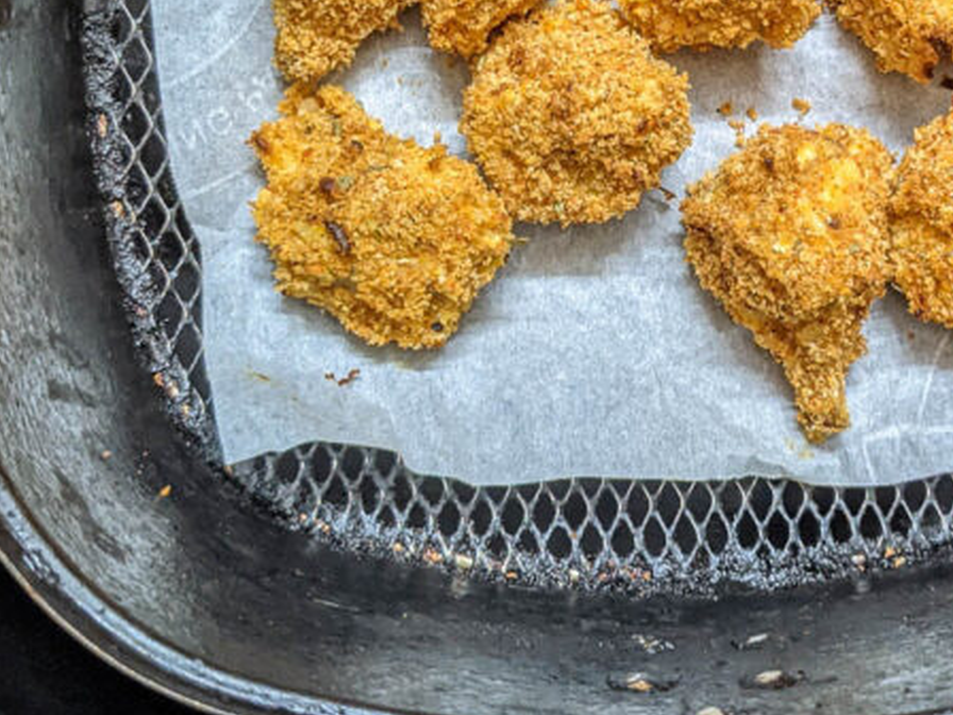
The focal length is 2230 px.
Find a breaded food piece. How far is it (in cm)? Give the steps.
Location: (796, 254)
Edge pixels: (783, 124), (817, 441)
Apparent size = √((817 - 783)² + (441 - 124)²) = 319 px
Real size ≈ 5.3 cm
Depth = focal length × real size / apparent size = 2230 × 5.3 / 319 = 37.1 cm
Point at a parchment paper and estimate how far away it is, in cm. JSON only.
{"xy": [634, 288], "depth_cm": 38.6}
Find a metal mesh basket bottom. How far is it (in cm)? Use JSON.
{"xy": [456, 507], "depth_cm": 38.2}
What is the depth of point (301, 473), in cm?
38.0
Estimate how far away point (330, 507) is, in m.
0.380
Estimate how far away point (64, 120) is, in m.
0.379
